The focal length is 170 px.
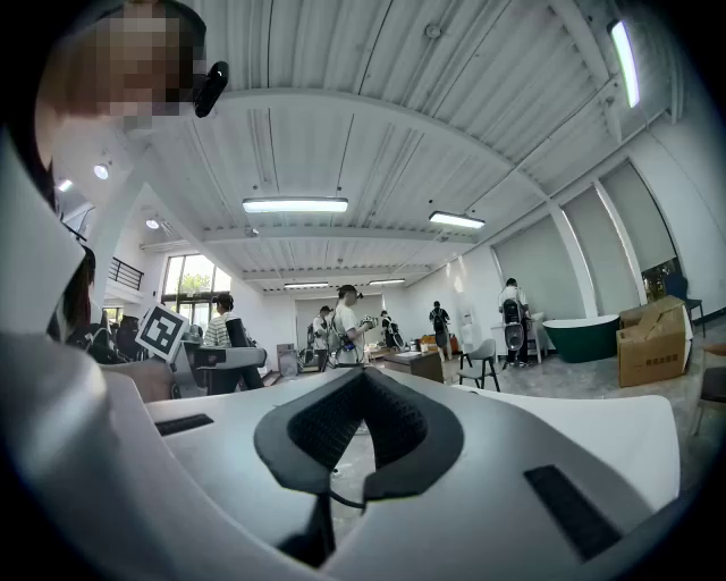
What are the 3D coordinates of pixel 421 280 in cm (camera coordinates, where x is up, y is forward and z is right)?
(12.2, 601.1, 206.3)

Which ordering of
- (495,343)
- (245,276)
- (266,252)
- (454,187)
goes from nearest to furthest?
(495,343) < (454,187) < (266,252) < (245,276)

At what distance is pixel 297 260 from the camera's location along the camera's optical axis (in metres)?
3.83

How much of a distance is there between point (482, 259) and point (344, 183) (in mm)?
3636

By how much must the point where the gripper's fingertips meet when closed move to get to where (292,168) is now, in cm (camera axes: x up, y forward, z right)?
(132.3, 149.3, -78.3)

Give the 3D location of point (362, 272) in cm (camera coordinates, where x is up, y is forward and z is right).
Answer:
(31.7, 476.9, -4.7)

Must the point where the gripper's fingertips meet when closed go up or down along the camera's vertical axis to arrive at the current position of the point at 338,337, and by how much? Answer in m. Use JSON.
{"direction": "down", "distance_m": 0.515}

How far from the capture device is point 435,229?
3.27m

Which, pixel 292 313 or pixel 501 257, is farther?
pixel 292 313

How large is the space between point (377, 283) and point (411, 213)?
274.5 centimetres

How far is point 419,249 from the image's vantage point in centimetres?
406.9

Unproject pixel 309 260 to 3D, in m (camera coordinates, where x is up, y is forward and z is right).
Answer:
(0.559, 3.906, -1.289)

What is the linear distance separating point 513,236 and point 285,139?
434.2 centimetres

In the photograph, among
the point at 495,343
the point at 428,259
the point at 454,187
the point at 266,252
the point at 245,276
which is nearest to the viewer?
the point at 495,343

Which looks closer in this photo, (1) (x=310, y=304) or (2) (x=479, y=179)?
(2) (x=479, y=179)

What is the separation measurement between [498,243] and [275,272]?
5495 millimetres

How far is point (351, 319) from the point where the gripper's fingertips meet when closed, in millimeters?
1688

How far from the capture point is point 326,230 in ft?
8.86

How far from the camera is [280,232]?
2493 mm

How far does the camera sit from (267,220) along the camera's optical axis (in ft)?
7.66

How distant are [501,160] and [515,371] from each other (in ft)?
10.16

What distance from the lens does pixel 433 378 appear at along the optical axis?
1892 mm

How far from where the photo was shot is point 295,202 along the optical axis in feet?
5.49

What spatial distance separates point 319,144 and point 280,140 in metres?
0.38

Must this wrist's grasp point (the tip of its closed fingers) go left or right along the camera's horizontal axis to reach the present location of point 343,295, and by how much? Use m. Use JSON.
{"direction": "left", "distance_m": 0.236}

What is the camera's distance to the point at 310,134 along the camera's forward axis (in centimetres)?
126.6
